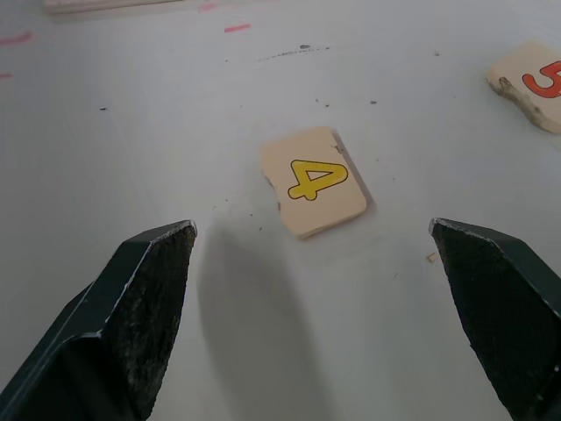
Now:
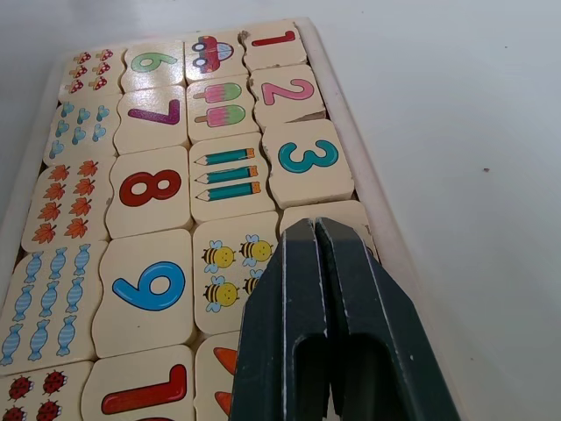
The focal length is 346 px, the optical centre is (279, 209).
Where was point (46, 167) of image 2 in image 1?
out of view
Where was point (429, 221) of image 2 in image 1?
out of view
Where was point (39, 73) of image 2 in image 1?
out of view
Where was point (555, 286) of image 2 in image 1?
out of view
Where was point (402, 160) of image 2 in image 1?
out of view
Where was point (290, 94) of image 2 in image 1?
out of view
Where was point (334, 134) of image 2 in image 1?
out of view
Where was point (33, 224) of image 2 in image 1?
out of view
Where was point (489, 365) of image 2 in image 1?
out of view
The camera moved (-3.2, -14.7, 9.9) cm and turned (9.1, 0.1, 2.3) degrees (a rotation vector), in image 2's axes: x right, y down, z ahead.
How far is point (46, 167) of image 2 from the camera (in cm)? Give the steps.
Match in image 1: out of view, so can't triangulate
Depth ≈ 13.0 cm
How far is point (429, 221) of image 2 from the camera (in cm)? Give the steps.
Match in image 1: out of view, so can't triangulate
Depth ≈ 11.1 cm
